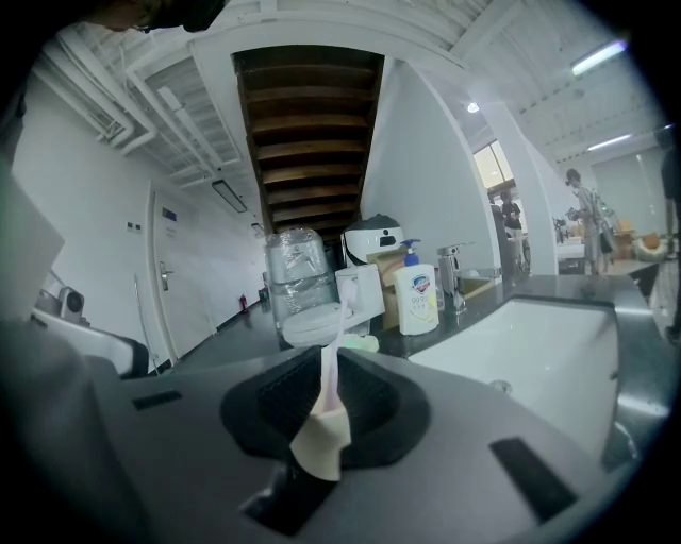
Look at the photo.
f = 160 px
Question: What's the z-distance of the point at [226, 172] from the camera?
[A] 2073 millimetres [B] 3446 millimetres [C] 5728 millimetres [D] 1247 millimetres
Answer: [A] 2073 millimetres

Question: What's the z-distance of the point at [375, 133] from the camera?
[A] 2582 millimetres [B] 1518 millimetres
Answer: [B] 1518 millimetres

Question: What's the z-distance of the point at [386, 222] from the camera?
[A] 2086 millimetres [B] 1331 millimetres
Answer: [B] 1331 millimetres

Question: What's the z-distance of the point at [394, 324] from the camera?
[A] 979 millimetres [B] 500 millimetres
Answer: [A] 979 millimetres

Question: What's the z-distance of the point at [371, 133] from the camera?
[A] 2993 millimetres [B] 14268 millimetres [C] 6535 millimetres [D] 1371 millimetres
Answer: [D] 1371 millimetres

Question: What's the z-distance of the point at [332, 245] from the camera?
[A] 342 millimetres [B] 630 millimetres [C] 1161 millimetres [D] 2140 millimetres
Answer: [D] 2140 millimetres

